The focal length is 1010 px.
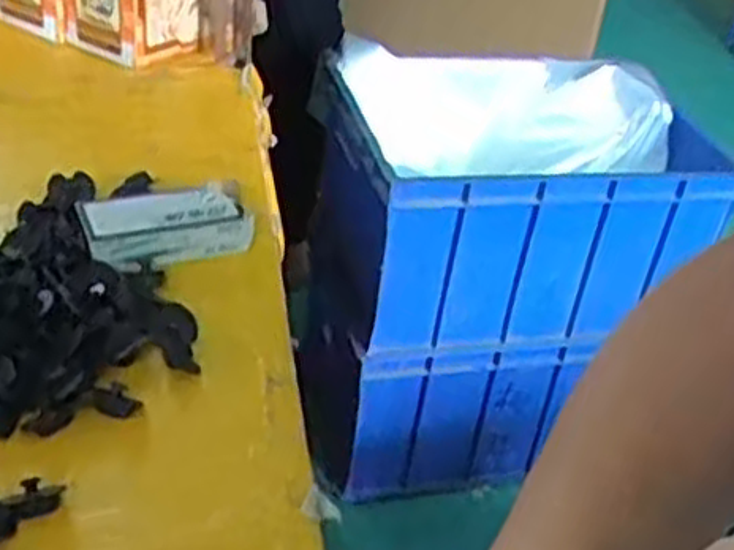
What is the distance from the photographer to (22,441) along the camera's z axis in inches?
22.26

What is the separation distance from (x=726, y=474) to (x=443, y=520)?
116.7 centimetres

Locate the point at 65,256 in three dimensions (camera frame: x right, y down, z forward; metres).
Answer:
(-0.199, -0.012, 0.679)

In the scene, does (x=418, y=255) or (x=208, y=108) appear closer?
(x=208, y=108)

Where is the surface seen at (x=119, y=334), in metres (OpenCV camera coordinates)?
(-0.152, 0.037, 0.630)

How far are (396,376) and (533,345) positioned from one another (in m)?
0.20

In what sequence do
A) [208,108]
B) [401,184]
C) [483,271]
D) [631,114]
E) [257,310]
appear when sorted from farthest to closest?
[631,114]
[483,271]
[401,184]
[208,108]
[257,310]

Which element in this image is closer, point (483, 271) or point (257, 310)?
point (257, 310)

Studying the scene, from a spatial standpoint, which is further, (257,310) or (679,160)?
(679,160)

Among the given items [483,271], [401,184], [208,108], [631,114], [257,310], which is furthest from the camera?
[631,114]

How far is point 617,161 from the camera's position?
4.852 ft

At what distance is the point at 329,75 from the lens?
1470mm

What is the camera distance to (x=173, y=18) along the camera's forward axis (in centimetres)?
100.5

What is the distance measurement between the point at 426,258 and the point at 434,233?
4.0 centimetres

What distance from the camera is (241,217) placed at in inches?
28.89

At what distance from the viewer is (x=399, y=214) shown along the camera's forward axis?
1241 millimetres

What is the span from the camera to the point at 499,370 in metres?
1.41

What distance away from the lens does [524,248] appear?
4.266 feet

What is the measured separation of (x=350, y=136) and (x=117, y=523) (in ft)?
2.96

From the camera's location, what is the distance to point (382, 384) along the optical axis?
138.8cm

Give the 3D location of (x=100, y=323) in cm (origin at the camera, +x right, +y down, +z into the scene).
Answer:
(-16.3, 3.0, 62.6)

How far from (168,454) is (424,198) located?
70.2 centimetres

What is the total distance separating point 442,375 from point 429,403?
53mm
